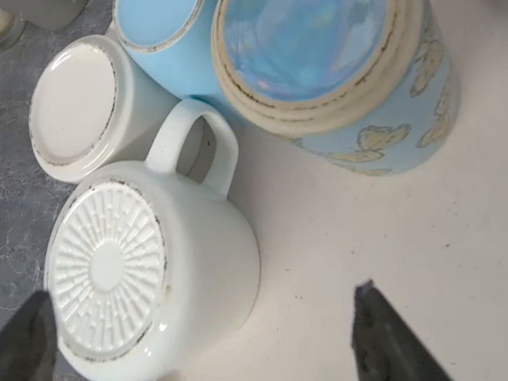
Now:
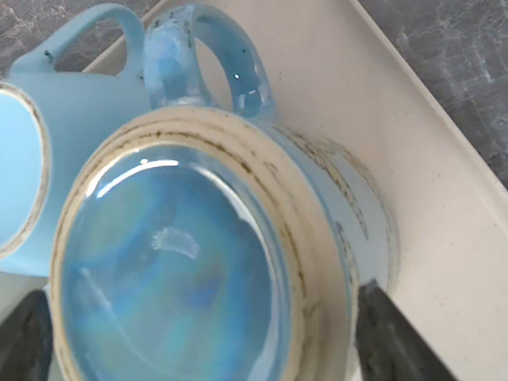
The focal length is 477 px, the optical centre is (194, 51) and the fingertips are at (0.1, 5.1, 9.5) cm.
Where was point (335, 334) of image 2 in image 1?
[414, 8]
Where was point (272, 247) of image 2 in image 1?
out of view
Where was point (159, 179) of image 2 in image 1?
out of view
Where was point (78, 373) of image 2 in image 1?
[236, 76]
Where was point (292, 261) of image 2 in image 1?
out of view
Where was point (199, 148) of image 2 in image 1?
out of view
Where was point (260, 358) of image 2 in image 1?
[365, 29]
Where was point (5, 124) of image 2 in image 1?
out of view
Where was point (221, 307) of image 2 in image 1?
[338, 9]
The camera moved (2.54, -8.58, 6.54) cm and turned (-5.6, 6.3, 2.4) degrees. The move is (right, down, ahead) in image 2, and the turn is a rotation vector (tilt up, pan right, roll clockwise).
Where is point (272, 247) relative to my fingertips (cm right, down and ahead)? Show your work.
Same point in image 1: out of view, so can't triangulate
Depth by eye ≈ 10.6 cm
Right of the camera ≈ 1.7 cm
Down from the camera ≈ 4.1 cm
Offset = (right, down, depth) - fingertips = (1.7, 4.1, 10.6) - (0.1, 5.1, 9.5) = (1.6, -1.0, 1.1) cm
Is that point where the fingertips would close? maybe
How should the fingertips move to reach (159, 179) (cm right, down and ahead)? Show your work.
Same point in image 1: out of view, so can't triangulate
Depth by eye ≈ 12.1 cm
Right of the camera ≈ -0.9 cm
Down from the camera ≈ 3.0 cm
Offset = (right, down, depth) - fingertips = (-0.9, 3.0, 12.1) - (0.1, 5.1, 9.5) = (-1.0, -2.1, 2.6) cm
Is that point where the fingertips would close? no
